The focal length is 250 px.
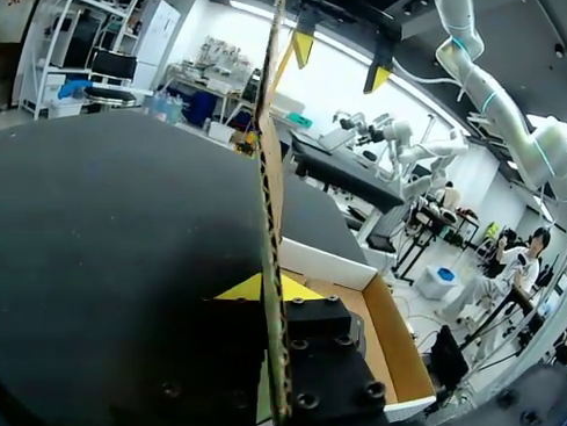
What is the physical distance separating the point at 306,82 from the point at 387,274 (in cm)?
382.4

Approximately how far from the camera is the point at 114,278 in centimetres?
16.2

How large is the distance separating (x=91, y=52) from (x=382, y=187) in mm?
3508

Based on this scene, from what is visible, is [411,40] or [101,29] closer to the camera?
[101,29]

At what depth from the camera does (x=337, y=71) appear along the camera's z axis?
4.15 m

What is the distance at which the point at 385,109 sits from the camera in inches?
175.74

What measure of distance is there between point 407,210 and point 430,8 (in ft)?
8.19

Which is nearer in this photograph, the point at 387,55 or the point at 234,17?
the point at 387,55

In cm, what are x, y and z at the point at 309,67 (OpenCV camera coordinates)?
(52.7, -277.6, 411.9)

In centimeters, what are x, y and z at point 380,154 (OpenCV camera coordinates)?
(169.8, -96.7, 392.4)

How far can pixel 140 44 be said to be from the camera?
102.57 inches

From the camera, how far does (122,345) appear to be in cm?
12.1

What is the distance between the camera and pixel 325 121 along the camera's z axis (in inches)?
178.21

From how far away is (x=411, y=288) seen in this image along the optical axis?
2135mm

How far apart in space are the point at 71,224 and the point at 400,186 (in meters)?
2.04

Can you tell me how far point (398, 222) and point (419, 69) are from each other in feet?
12.32

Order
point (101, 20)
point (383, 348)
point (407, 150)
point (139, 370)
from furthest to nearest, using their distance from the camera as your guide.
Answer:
point (101, 20)
point (407, 150)
point (383, 348)
point (139, 370)

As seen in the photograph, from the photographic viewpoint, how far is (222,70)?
4.08 meters

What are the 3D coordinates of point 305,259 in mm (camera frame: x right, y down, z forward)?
(26, 55, 284)

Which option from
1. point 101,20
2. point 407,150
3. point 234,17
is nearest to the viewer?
point 407,150

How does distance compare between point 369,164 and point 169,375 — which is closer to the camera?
point 169,375

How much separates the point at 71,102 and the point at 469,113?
6.51 m

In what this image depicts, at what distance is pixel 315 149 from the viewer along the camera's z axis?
1575 millimetres
